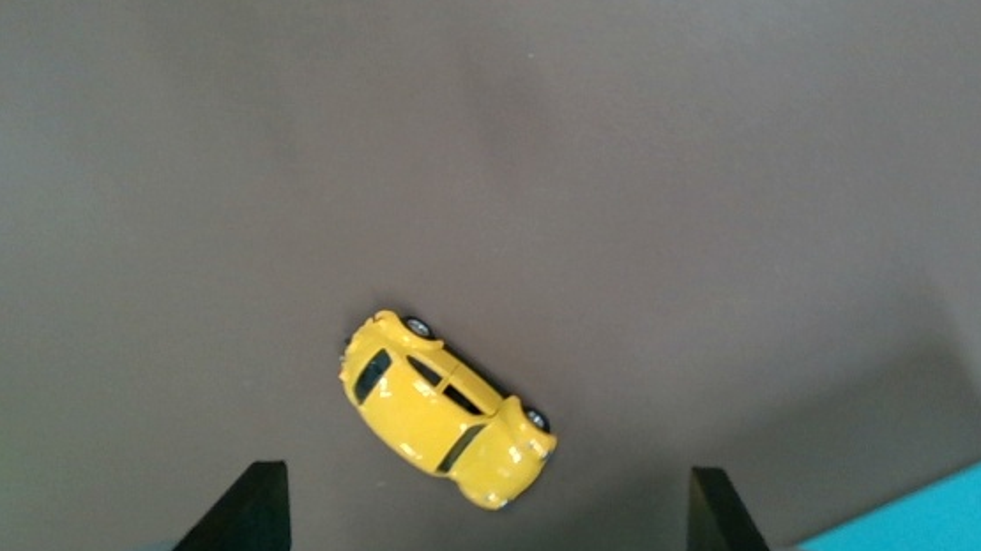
distance left right from fingers to the yellow beetle car? A rough figure will do. Tell me briefly.
Roughly 18 mm to the left.
Would a 65 mm advance of the TCP along its approach vector fall short of the yellow beetle car?
yes
